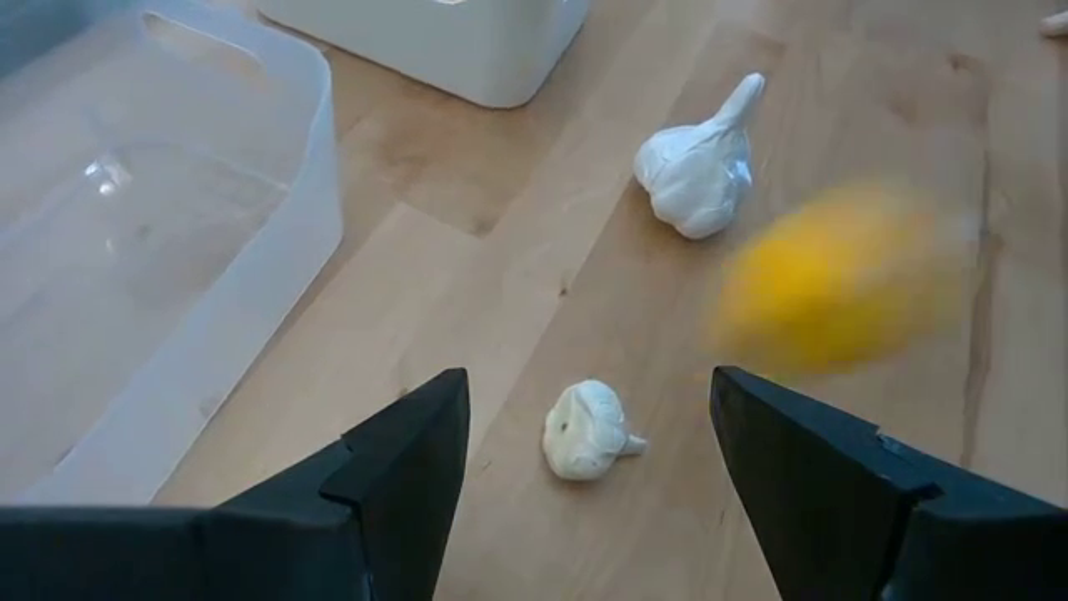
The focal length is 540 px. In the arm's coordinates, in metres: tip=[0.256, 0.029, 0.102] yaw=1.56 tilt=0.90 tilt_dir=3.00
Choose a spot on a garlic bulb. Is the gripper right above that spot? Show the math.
Garlic bulb: pixel (588, 439)
Going straight down, the gripper lands at: (518, 506)
Offset right in the picture ≈ 0.021 m
Offset up in the picture ≈ 0.018 m
Picture right, in the arm's axes = (cos(yaw), sin(yaw)) = (cos(1.56), sin(1.56)) = (0.011, 1.000)
Picture up, in the arm's axes = (-sin(yaw), cos(yaw)) = (-1.000, 0.011)
Move = offset right × picture right + offset up × picture up = 0.021 × (0.011, 1.000) + 0.018 × (-1.000, 0.011) = (-0.018, 0.021) m
New position = tip + move = (0.256, 0.029) + (-0.018, 0.021) = (0.238, 0.050) m
Distance to move = √((-0.018)² + 0.021²) = 0.028 m
Lined up (within 0.02 m)? 0.028 ≥ 0.02, so no
